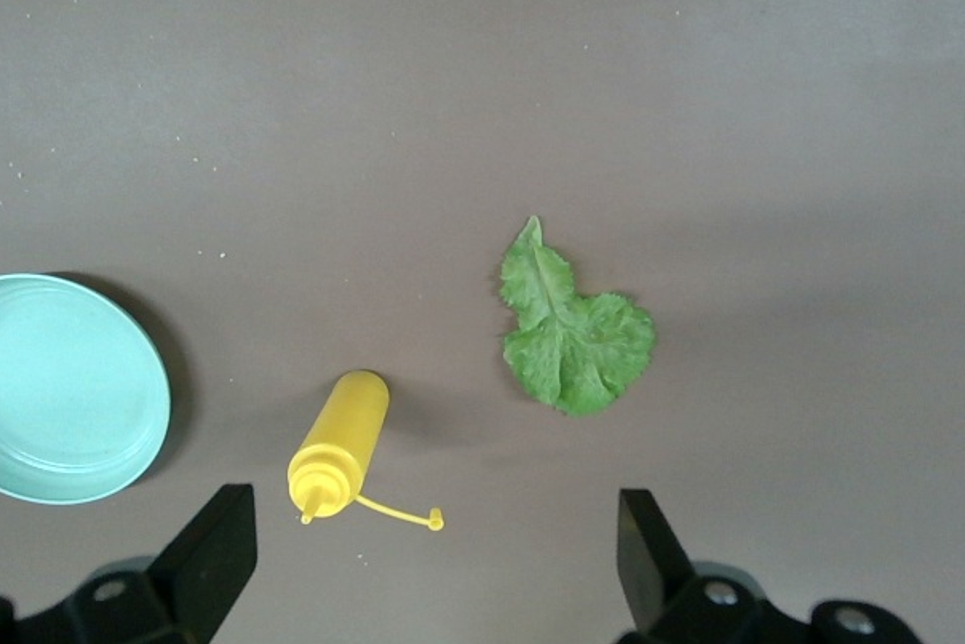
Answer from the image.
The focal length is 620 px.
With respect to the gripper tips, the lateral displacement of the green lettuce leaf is 9.1 cm to the right.
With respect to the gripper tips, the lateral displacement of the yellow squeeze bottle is 8.3 cm to the left.
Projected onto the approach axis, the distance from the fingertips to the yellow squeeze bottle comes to 20.9 cm.
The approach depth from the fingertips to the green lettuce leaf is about 34.2 cm.
